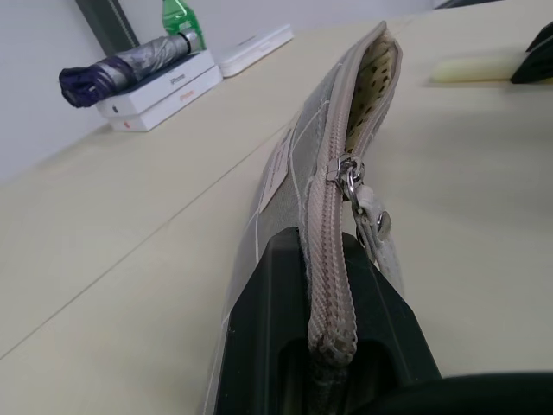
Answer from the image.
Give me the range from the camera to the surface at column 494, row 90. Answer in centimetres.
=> 29 centimetres
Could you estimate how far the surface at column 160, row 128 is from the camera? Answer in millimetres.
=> 481 millimetres
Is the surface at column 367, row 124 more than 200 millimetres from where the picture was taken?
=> Nope
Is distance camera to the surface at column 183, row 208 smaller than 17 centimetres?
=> Nope
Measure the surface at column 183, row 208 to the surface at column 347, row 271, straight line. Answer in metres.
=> 0.24 metres
